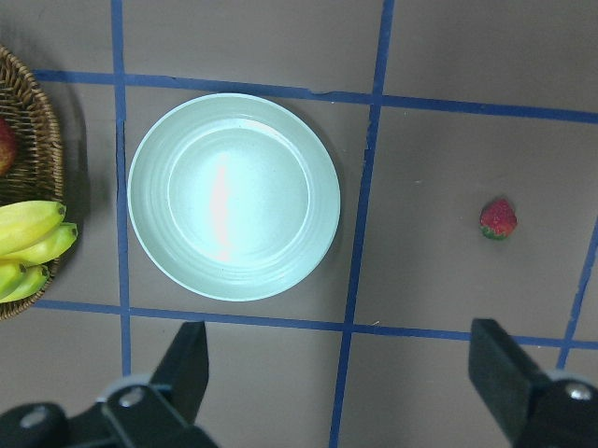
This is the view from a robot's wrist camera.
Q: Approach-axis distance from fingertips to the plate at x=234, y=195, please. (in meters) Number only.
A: 0.269
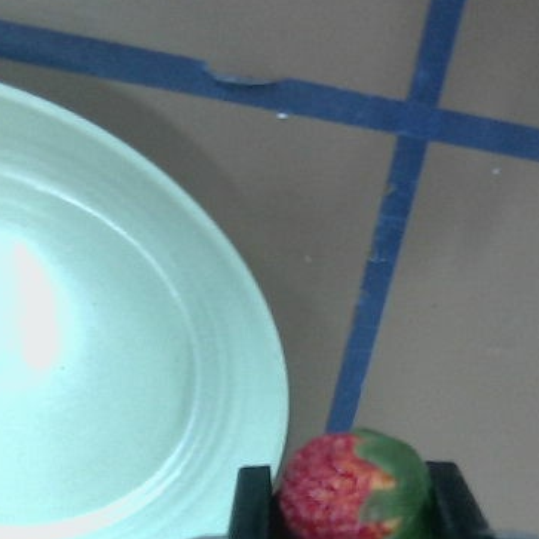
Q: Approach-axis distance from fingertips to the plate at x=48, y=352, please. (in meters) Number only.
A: 0.047
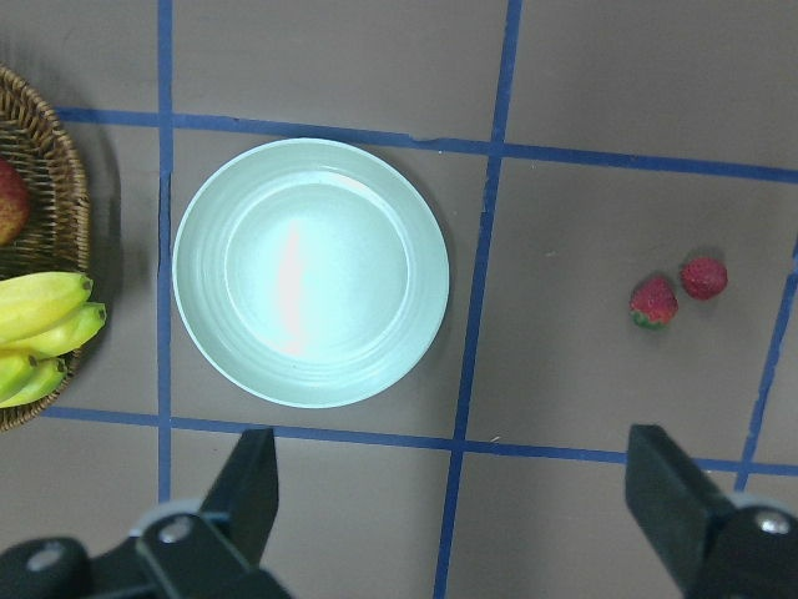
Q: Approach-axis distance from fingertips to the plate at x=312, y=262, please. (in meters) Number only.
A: 0.280
